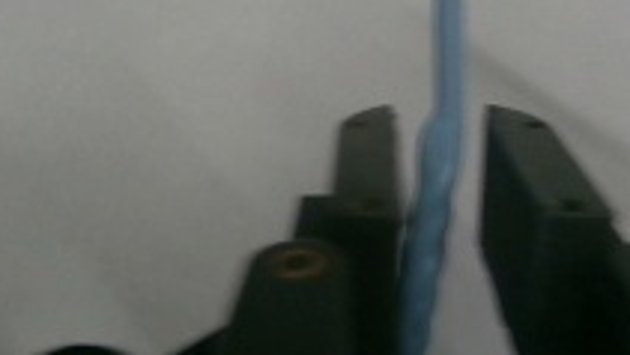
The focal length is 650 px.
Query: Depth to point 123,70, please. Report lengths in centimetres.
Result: About 16.5 centimetres.
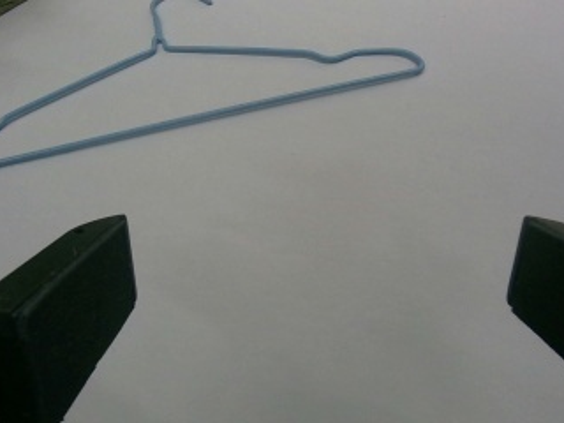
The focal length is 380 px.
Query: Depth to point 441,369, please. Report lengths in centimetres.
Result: About 17.1 centimetres.
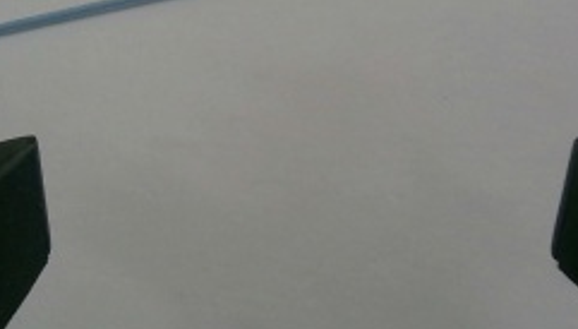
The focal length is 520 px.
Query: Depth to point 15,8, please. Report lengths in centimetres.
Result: About 26.7 centimetres.
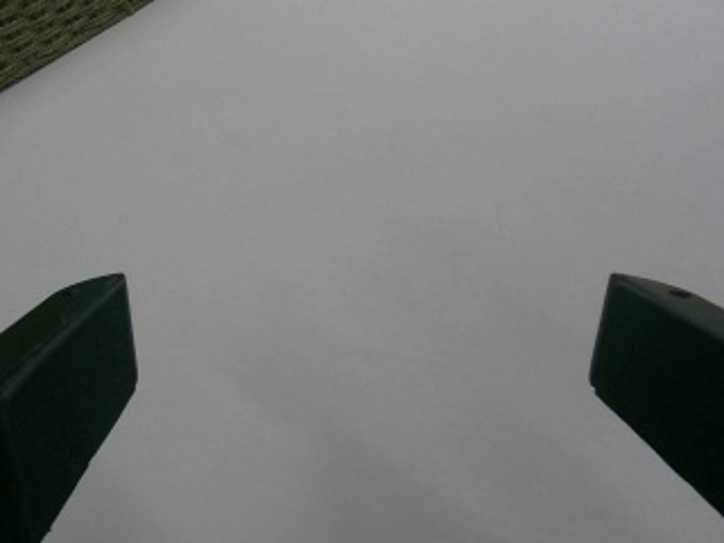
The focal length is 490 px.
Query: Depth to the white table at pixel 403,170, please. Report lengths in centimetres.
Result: About 26.4 centimetres.
